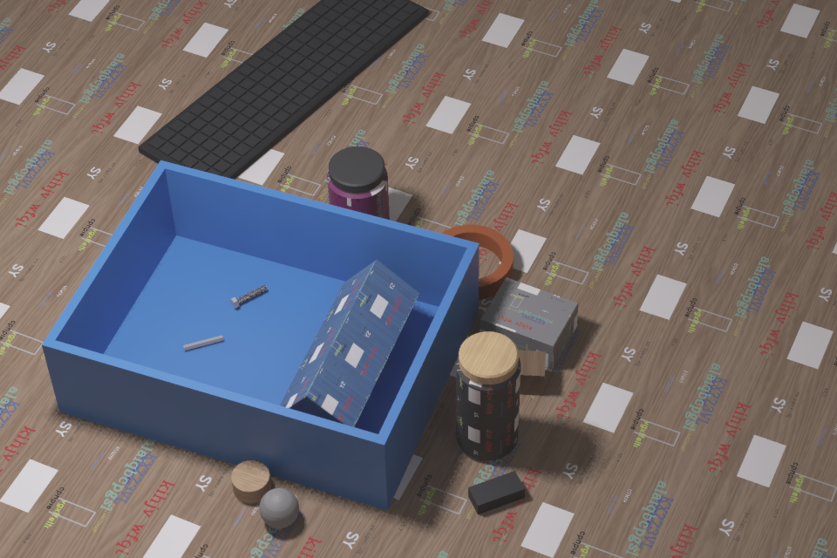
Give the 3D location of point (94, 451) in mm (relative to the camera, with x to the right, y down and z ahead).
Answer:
(-362, 192, 2101)

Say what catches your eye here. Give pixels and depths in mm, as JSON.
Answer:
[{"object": "keyboard", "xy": [282, 85], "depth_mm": 2465}, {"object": "jar", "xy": [487, 396], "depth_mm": 1989}]

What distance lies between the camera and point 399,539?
2.017 m

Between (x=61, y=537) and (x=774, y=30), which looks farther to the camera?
(x=774, y=30)

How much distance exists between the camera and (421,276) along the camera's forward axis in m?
2.199

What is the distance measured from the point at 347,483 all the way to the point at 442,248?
0.300 m

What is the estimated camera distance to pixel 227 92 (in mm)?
2462

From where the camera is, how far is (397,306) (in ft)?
7.023

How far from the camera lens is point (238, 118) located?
242.6 cm

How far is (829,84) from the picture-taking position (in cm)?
247.4

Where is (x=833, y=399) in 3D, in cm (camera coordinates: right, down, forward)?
(47.0, 13.7, 213.1)

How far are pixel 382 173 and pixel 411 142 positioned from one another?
210mm

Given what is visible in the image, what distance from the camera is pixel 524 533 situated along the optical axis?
2.020m

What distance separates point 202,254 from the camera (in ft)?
7.512

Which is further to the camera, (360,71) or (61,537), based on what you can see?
(360,71)

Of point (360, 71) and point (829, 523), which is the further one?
point (360, 71)

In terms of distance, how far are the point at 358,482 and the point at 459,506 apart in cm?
11.4

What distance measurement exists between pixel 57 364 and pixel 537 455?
539 millimetres
